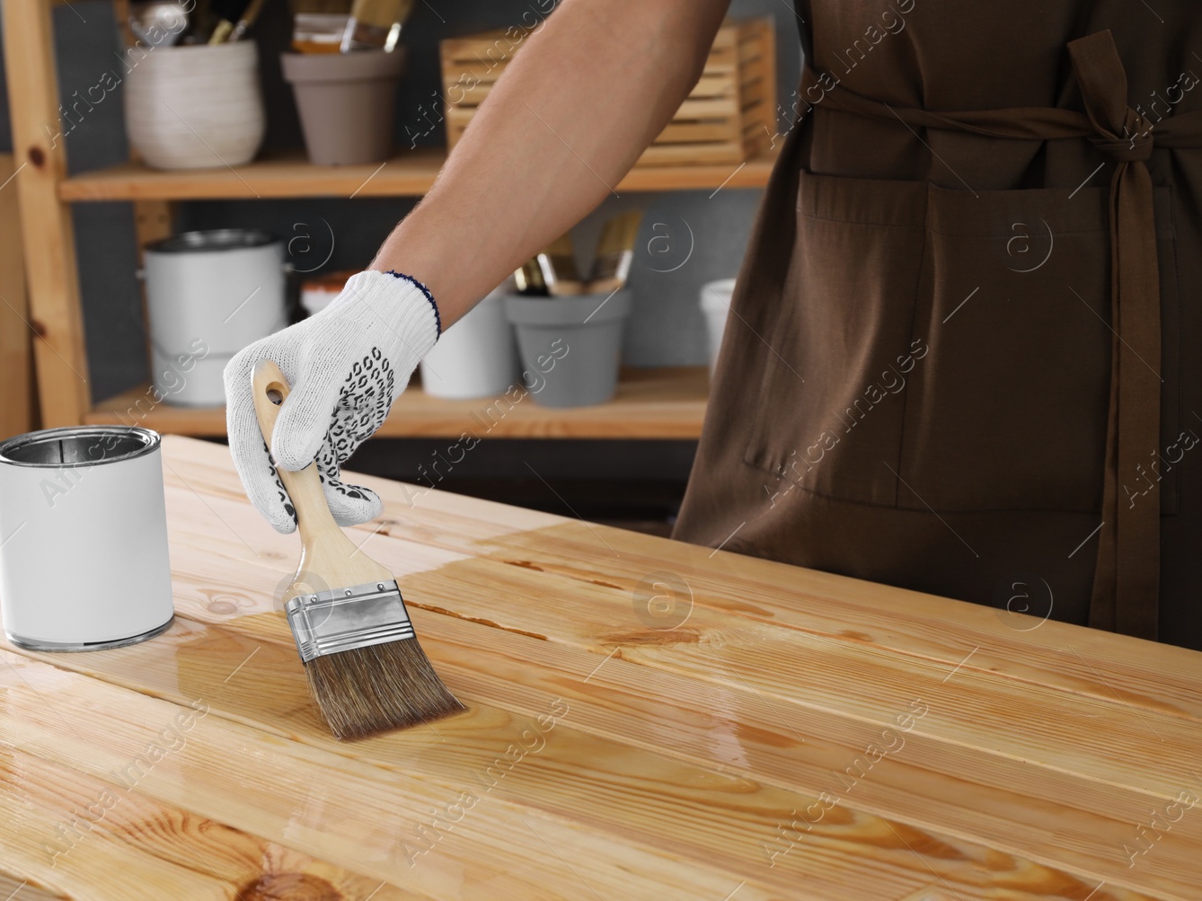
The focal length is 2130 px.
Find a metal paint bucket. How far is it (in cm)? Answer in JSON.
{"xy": [80, 538], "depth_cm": 111.7}
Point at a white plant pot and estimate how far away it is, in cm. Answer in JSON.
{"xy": [195, 105], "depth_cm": 202.8}
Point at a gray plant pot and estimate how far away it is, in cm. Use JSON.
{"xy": [346, 102], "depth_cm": 201.8}
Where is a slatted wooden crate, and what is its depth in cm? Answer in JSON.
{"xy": [695, 124], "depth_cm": 193.7}
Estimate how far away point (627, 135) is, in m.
1.271
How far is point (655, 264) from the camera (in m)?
2.257
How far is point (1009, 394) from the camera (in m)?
1.221
